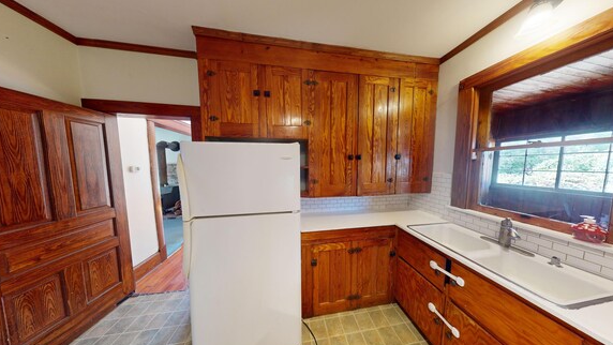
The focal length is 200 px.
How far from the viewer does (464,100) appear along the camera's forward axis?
1.67 metres

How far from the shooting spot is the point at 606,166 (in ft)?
3.59

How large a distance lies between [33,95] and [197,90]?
1.04 meters

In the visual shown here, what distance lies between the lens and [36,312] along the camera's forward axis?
4.65ft

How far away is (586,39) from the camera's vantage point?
40.0 inches

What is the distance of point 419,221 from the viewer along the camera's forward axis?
6.27ft

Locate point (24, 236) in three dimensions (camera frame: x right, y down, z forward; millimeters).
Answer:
(-1856, 422, 1358)

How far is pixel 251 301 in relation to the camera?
1339 mm

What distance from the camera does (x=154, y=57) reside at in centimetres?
193

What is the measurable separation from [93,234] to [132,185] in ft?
2.63

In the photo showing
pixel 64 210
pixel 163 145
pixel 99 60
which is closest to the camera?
pixel 64 210

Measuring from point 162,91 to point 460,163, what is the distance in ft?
9.24

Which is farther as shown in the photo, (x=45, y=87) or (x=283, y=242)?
(x=45, y=87)

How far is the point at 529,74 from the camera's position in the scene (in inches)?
51.8

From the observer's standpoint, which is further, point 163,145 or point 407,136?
point 163,145

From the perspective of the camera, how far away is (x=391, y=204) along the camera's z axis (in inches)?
92.1

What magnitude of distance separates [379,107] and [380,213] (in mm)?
1109

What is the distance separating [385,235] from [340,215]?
482mm

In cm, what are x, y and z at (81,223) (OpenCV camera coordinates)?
(-182, 42, 167)

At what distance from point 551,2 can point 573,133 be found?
2.60ft

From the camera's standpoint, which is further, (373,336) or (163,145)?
(163,145)

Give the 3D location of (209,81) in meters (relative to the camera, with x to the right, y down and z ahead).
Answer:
(-0.75, -0.70, 1.58)

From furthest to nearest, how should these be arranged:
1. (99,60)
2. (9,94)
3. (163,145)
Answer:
(163,145), (99,60), (9,94)
